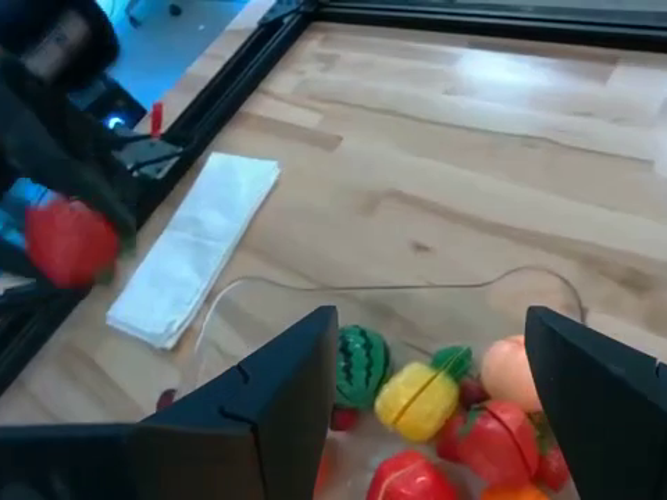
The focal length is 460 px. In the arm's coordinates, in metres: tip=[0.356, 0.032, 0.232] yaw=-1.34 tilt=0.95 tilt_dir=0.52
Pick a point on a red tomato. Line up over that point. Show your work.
Red tomato: at (496, 443)
Where the gripper would land: (546, 442)
Gap right in the image ≈ -0.025 m
Gap up in the image ≈ -0.002 m
Image right, in the arm's axes = (cos(yaw), sin(yaw)) = (cos(-1.34), sin(-1.34)) = (0.229, -0.973)
Image up, in the arm's axes = (-sin(yaw), cos(yaw)) = (0.973, 0.229)
Move = gap right · image right + gap up · image up = -0.025 · (0.229, -0.973) + (-0.002) · (0.973, 0.229) = (-0.008, 0.024) m
New position = tip + move = (0.356, 0.032) + (-0.008, 0.024) = (0.348, 0.056) m
Length of the move = √((-0.008)² + 0.024²) = 0.025 m
Lined up before the move (within 0.02 m)? 0.025 ≥ 0.02, so no
